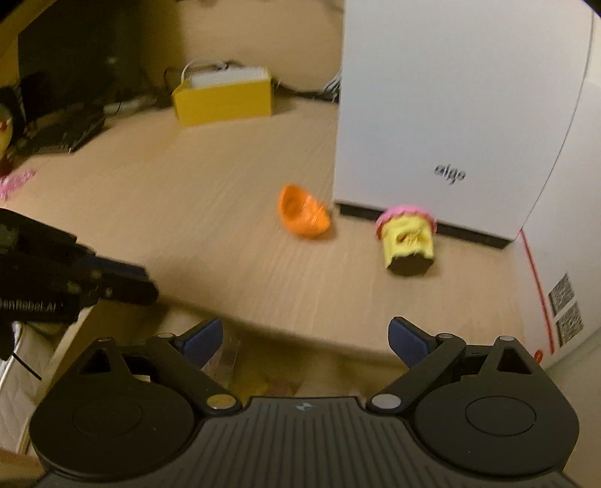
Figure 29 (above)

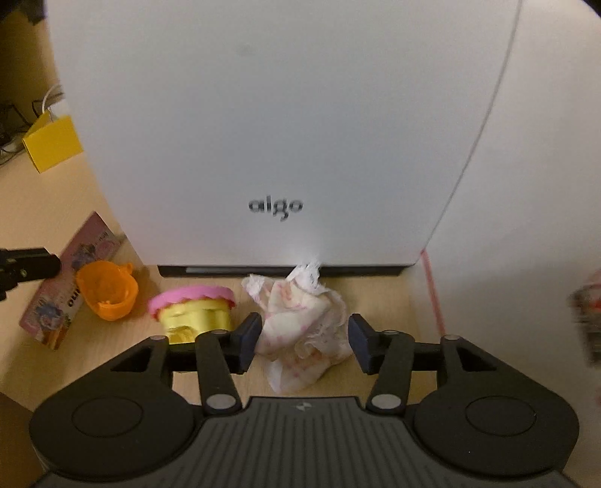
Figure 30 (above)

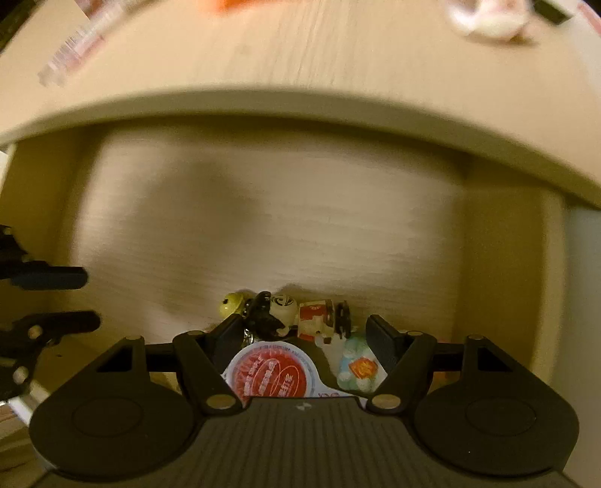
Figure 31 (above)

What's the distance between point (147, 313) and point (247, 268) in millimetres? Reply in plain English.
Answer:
It's about 86 millimetres.
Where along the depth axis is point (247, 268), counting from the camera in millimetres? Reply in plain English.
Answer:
The camera is 176 millimetres from point (247, 268).
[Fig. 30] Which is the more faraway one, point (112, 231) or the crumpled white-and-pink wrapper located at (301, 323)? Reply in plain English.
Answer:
Point (112, 231) is the farther one.
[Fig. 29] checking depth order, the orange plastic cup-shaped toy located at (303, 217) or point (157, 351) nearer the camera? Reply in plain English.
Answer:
Looks like point (157, 351).
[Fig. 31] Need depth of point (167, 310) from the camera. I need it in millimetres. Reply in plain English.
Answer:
It's 177 millimetres away.
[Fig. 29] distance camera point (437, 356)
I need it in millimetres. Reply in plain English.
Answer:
76 millimetres from the camera.
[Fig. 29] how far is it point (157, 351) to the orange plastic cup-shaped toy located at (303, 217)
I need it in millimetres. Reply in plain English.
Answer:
Close to 190 millimetres.
